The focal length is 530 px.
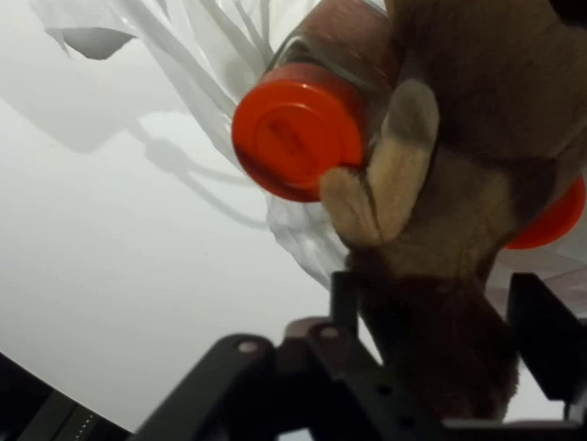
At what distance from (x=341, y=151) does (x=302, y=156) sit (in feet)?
0.04

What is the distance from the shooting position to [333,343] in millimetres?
119

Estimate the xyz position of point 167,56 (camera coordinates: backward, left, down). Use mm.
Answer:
(-278, 64, -84)

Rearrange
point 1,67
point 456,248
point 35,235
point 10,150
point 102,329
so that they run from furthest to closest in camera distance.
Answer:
point 102,329, point 35,235, point 10,150, point 1,67, point 456,248

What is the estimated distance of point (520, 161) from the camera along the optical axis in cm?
16.2

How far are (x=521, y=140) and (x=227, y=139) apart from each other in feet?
0.59

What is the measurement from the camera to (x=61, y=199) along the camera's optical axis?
379 millimetres

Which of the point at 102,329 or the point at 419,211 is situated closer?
the point at 419,211

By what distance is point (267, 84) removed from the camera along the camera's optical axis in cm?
16.3

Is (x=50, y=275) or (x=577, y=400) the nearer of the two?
(x=577, y=400)

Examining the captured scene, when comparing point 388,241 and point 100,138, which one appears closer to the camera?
point 388,241

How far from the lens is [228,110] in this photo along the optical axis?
11.22 inches

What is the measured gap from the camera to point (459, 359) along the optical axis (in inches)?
5.82

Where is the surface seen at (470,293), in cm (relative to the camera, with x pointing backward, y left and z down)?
(-15.6, -5.4, 2.2)

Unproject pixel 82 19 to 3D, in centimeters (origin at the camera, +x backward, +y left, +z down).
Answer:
(-28.8, 10.9, -10.4)

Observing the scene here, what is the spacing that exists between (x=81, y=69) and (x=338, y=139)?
0.681ft

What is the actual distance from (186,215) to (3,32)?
0.14 m

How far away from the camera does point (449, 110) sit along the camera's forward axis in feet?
0.56

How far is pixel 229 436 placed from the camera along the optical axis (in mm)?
98

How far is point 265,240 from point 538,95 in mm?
217

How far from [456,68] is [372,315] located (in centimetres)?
8.6

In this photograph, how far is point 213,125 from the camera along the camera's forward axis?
304mm

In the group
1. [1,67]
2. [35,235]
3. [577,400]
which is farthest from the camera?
[35,235]
